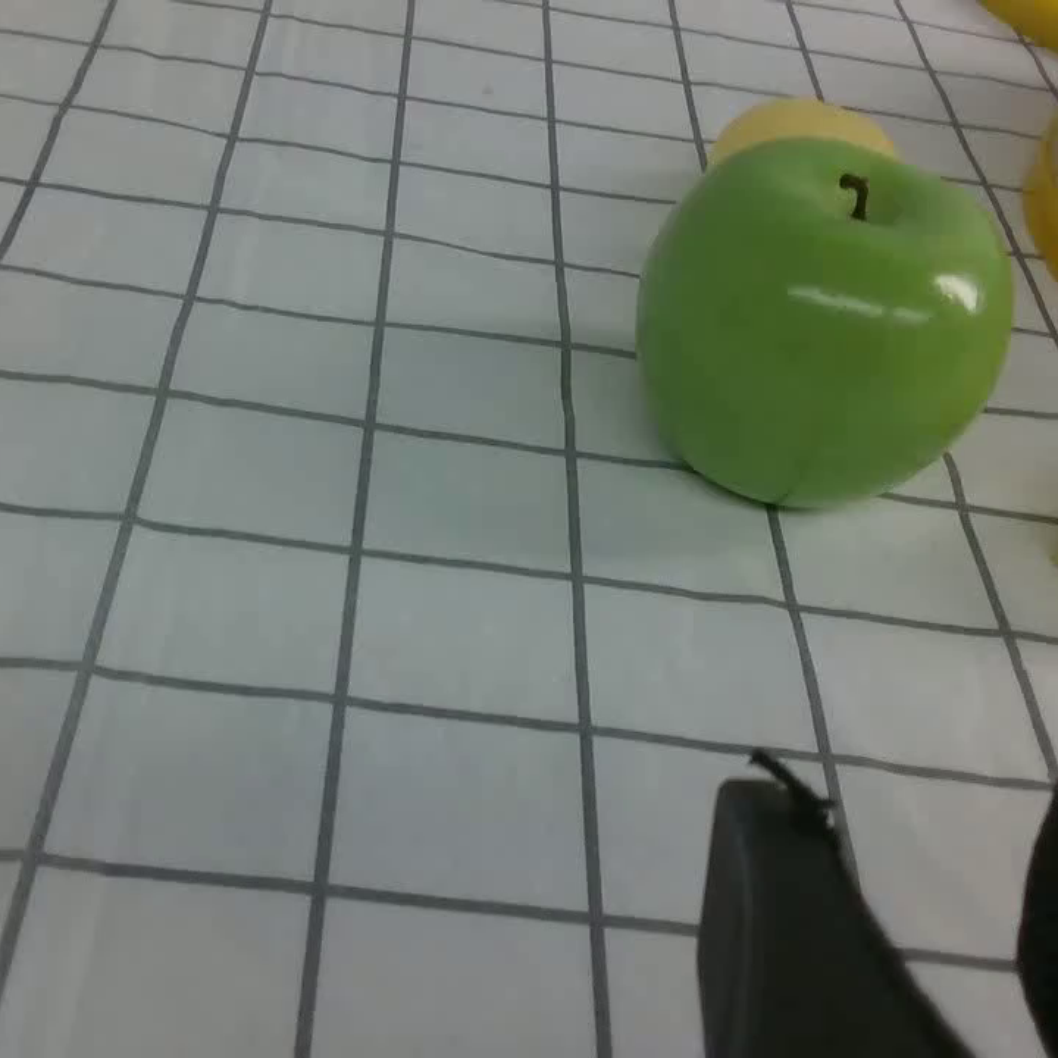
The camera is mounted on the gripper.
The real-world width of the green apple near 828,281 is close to 0.08 m.
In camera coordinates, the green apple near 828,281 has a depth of 0.27 m.
